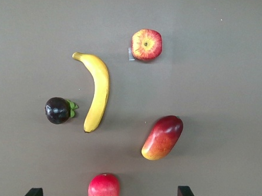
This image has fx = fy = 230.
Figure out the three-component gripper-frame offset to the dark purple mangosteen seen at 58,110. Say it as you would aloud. Left fourteen centimetres; up two centimetres; forward thirty-five centimetres
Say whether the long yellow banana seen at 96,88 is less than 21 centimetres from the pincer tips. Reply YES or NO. NO
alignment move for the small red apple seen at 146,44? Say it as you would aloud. Right five centimetres; up sixteen centimetres
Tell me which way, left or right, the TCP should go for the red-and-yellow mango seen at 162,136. Right
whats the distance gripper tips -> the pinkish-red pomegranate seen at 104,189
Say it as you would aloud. Thirty-nine centimetres
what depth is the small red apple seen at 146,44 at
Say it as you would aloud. Forty-eight centimetres
